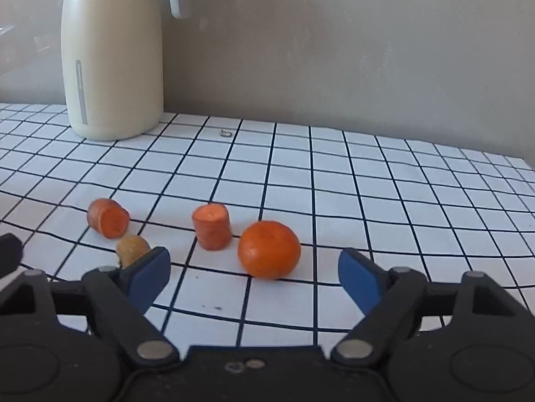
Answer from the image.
Asked which side of the cream thermos jug the orange @ (268,250) is on, which answer would be a lie, right or left?
(a) right
(b) left
(b) left
With view-space z negative in front of the camera, would the orange @ (268,250) or the cream thermos jug have a z of greater magnitude? Choose the orange @ (268,250) or the cream thermos jug.
(a) the orange
(b) the cream thermos jug
(b) the cream thermos jug
Which way should the gripper drift, left or right, to bump into the cream thermos jug?
(a) left
(b) right
(a) left
